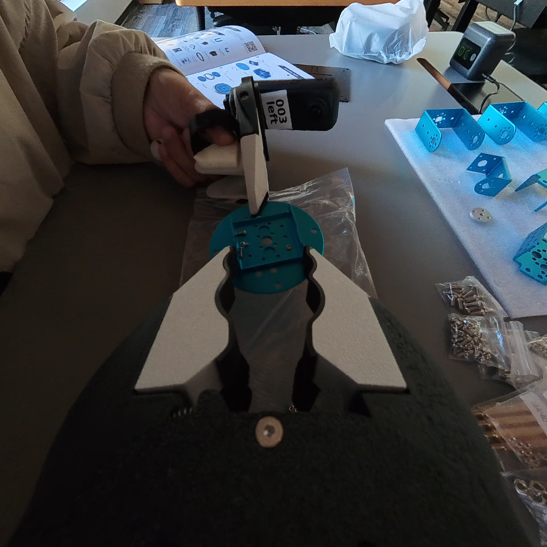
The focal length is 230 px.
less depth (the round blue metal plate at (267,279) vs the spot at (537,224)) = The round blue metal plate at (267,279)
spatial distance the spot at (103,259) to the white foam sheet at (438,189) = 14.6 in
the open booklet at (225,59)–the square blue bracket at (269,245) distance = 19.6 in
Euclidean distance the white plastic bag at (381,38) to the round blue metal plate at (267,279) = 22.4 in
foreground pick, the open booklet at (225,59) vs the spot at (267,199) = The spot at (267,199)
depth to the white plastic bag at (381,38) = 17.0 in
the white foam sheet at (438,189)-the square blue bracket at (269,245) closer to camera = The square blue bracket
